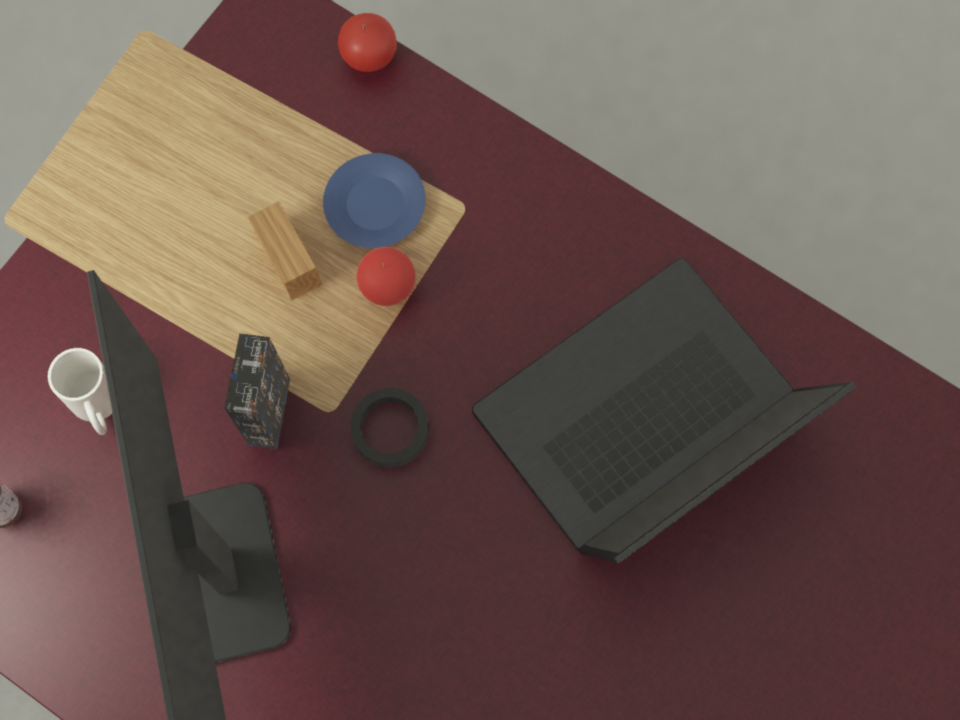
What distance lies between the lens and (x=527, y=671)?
2.178m

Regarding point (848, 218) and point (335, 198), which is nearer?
point (335, 198)

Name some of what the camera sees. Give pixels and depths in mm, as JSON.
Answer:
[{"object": "laptop", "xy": [645, 414], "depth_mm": 2261}, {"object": "box", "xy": [257, 391], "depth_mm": 2121}]

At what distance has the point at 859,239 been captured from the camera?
3154mm

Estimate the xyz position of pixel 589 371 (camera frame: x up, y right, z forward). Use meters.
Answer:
(-0.015, 0.144, 2.283)

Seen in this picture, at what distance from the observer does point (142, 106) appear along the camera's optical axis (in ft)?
8.011

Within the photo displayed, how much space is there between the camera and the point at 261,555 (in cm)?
222.7

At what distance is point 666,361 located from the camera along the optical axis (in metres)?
2.281

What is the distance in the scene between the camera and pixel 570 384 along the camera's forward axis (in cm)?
227.8

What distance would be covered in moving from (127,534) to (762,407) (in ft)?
2.751

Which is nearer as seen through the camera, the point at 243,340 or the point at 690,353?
the point at 243,340

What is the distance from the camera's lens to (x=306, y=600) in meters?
2.217

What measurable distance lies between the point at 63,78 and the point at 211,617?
1484 millimetres

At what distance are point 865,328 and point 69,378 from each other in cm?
147.1

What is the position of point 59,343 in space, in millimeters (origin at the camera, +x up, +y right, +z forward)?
(22, -565, 2339)

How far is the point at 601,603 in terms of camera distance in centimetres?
220.0

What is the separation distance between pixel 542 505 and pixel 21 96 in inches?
62.75

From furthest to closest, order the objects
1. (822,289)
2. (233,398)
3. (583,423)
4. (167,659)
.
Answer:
(822,289) > (583,423) > (233,398) > (167,659)
